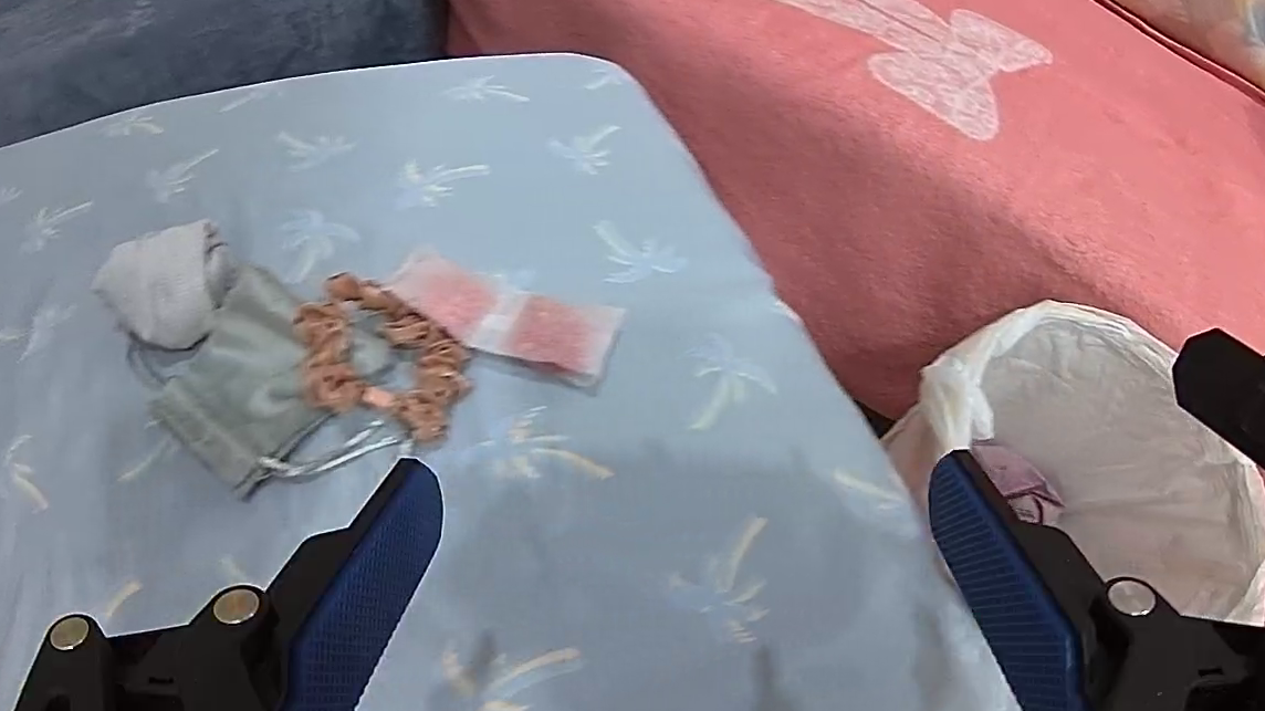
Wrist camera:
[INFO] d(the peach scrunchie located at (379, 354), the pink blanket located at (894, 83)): 367 millimetres
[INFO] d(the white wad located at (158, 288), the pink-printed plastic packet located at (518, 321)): 164 millimetres
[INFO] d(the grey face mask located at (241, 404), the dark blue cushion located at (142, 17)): 500 millimetres
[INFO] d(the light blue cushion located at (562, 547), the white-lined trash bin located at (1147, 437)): 380 millimetres
